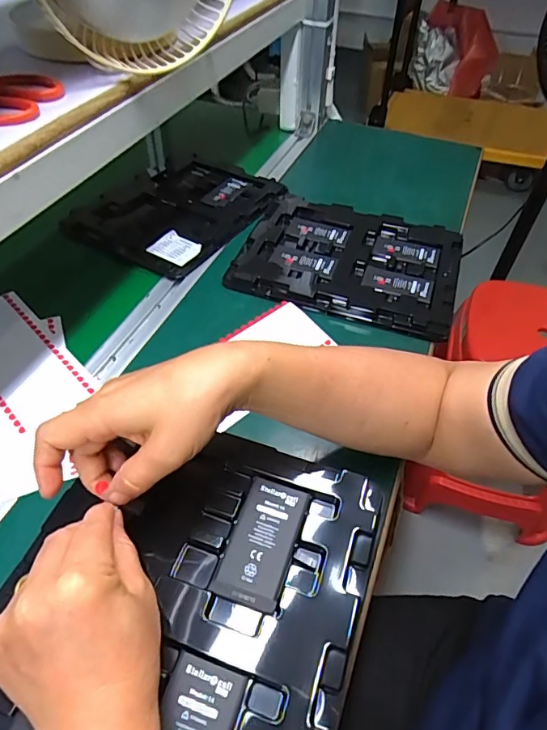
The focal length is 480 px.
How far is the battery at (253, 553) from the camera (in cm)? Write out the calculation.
Endpoints: (281, 485), (240, 603)
True span ≈ 8.8 cm
Apparent span = √((281 - 240)² + (603 - 485)²) = 125 px
Distance = focal length × true span / apparent span = 480 × 8.8 / 125 = 33.8 cm
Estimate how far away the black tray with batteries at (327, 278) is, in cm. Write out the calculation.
Endpoints: (247, 236), (456, 291)
True span ≈ 28.3 cm
Apparent span = √((456 - 247)² + (291 - 236)²) = 216 px
Distance = focal length × true span / apparent span = 480 × 28.3 / 216 = 62.9 cm
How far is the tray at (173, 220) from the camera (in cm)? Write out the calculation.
Endpoints: (61, 228), (286, 188)
True span ≈ 33.8 cm
Apparent span = √((286 - 61)² + (228 - 188)²) = 229 px
Distance = focal length × true span / apparent span = 480 × 33.8 / 229 = 70.8 cm
